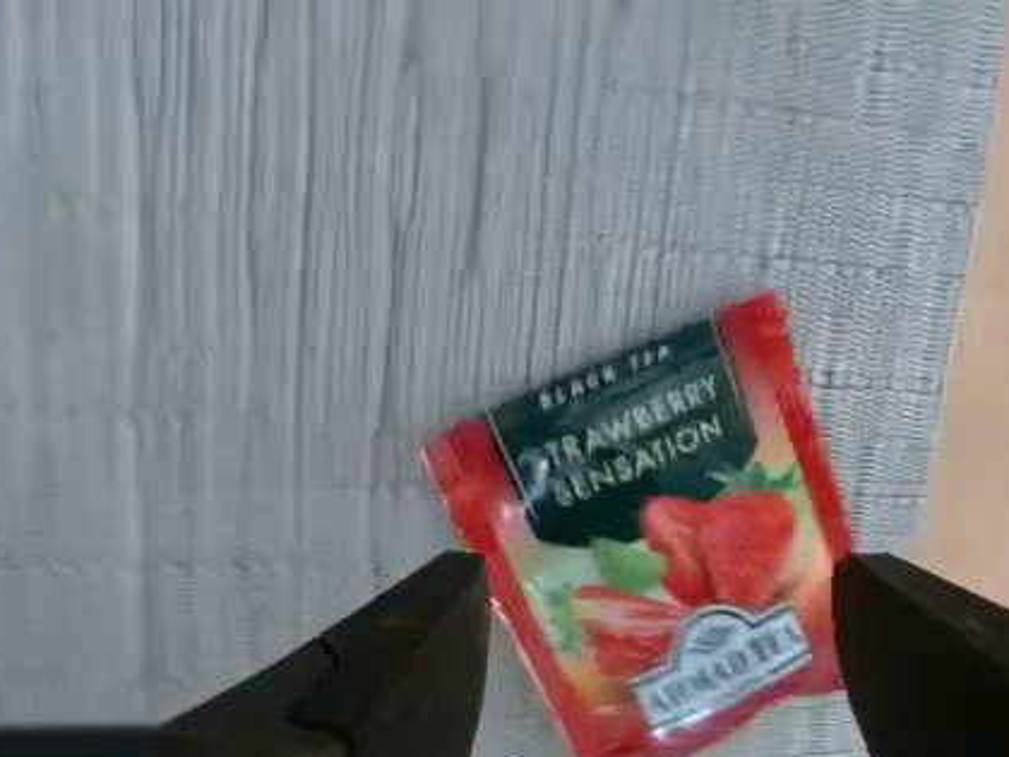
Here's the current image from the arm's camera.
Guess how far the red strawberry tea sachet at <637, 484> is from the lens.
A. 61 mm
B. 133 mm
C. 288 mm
B.

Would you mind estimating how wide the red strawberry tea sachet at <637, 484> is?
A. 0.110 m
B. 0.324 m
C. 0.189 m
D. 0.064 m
D.

